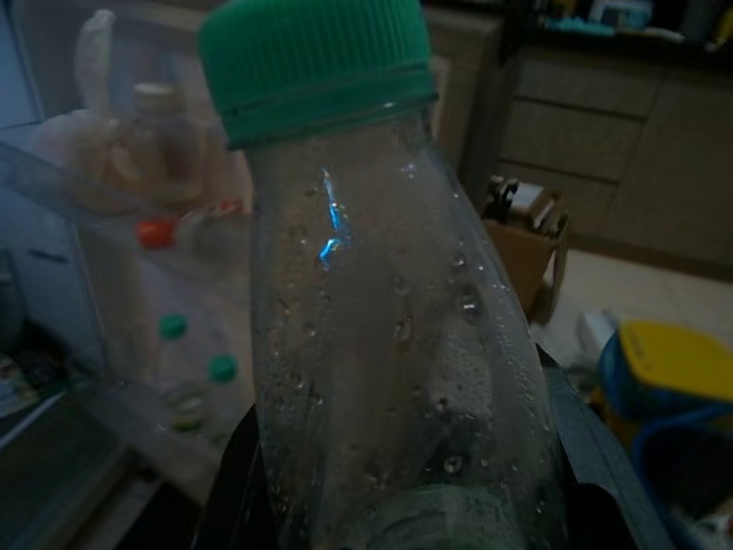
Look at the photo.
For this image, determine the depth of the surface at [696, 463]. 85.7 cm
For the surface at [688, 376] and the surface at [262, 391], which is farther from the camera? The surface at [688, 376]
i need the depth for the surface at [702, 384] 93.3 cm
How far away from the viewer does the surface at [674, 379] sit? 93.9 cm
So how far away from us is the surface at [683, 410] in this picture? 94.0 cm
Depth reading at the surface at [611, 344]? 107.2 cm
